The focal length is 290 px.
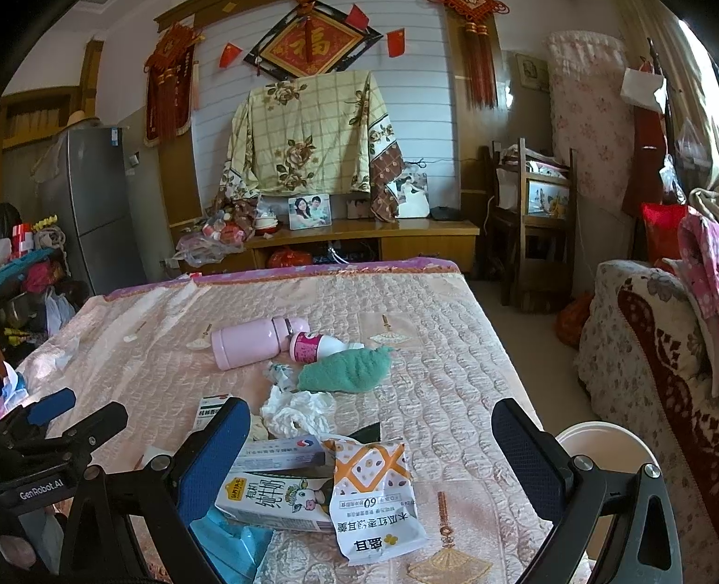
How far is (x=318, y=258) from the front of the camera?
1.638 m

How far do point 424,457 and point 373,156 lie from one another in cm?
149.0

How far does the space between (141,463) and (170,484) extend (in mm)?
366

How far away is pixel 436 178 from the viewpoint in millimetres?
1684

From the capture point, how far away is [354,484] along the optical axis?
0.209 m

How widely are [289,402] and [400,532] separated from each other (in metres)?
0.217

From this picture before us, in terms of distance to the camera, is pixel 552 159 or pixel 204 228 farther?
pixel 204 228

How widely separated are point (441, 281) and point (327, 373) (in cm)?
45.4

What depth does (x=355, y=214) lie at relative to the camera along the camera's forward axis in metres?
1.784

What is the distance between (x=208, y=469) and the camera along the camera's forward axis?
66mm

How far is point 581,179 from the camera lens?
3.807 ft

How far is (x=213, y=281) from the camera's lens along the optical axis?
0.875 meters

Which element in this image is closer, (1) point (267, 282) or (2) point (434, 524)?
(2) point (434, 524)

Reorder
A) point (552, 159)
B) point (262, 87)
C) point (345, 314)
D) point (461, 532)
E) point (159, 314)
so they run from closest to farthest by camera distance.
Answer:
point (461, 532) → point (345, 314) → point (159, 314) → point (552, 159) → point (262, 87)

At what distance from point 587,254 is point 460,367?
140.5 centimetres

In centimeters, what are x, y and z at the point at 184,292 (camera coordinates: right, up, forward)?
(-54.3, 1.0, 77.5)

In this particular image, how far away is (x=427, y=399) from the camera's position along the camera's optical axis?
35.7 centimetres

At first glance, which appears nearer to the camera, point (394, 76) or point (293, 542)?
point (293, 542)

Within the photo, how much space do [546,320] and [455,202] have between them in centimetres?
92.5

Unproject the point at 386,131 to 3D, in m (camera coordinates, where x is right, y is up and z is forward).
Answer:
(0.145, 0.912, 1.447)

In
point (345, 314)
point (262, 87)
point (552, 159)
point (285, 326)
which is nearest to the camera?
point (285, 326)

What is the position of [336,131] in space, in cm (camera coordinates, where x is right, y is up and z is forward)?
(-13.6, 93.6, 148.3)

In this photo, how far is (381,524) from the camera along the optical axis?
19.3 centimetres
